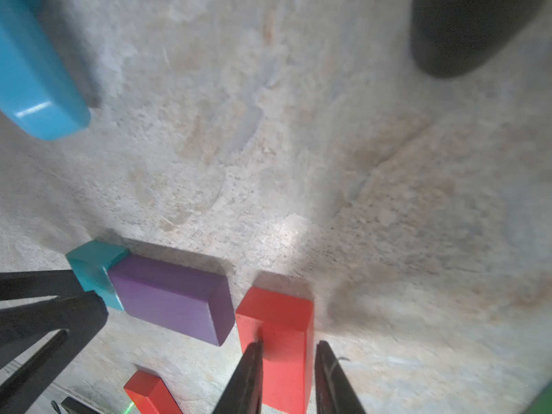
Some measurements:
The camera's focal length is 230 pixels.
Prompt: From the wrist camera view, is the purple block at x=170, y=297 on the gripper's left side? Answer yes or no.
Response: Yes

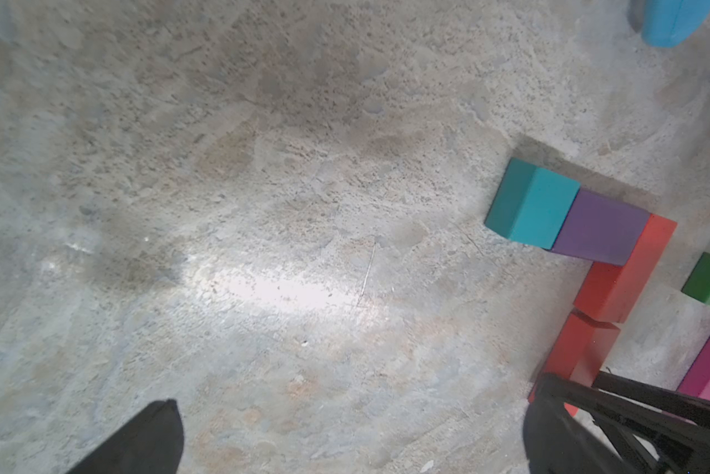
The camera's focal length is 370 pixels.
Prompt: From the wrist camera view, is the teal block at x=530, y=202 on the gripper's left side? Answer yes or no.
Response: No

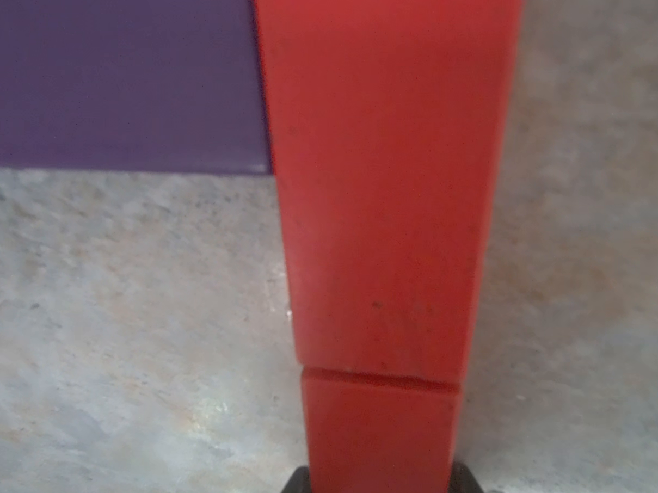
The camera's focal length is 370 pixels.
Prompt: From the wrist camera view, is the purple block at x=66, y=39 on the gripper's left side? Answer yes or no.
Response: Yes

